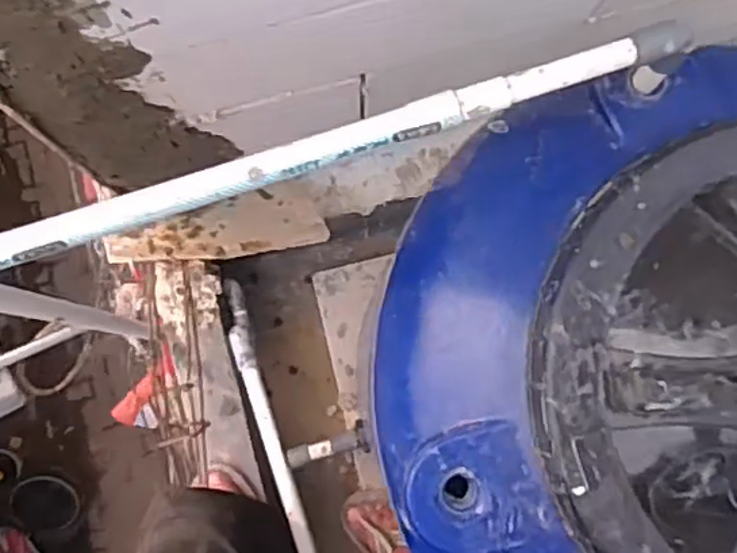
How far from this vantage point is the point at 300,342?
1.50m

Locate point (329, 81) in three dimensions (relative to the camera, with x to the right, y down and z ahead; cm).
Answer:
(-5.2, -25.7, 96.1)

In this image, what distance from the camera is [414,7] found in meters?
0.79

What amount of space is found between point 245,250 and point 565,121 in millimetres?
584

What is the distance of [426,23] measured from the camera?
823 mm

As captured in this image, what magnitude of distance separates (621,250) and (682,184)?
81mm

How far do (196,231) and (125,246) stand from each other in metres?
0.11

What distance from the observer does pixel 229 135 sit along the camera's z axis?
1009mm

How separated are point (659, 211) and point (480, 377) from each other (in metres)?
0.20

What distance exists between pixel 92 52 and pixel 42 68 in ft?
0.17

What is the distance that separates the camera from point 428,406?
0.69 meters

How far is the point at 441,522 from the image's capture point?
2.121ft

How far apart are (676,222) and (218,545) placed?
0.50 metres

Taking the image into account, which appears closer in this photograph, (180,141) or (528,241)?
(528,241)

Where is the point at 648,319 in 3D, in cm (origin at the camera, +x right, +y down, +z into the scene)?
(20.8, 2.8, 59.1)

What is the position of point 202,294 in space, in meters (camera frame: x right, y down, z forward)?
(-0.287, 0.022, 1.300)

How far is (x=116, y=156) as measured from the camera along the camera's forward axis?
973 mm

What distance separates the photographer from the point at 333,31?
834 millimetres

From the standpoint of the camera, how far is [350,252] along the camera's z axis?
153.4 cm
